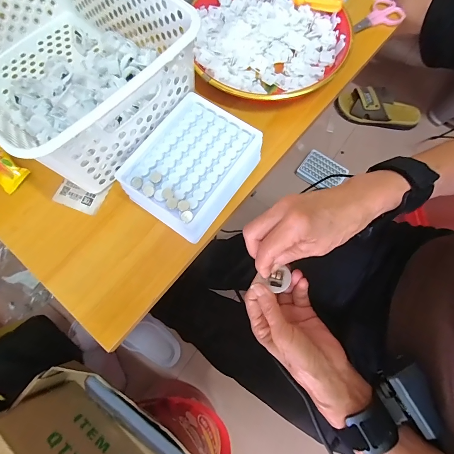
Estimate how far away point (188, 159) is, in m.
0.287
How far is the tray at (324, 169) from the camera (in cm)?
86.3
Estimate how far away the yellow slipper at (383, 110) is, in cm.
92.0
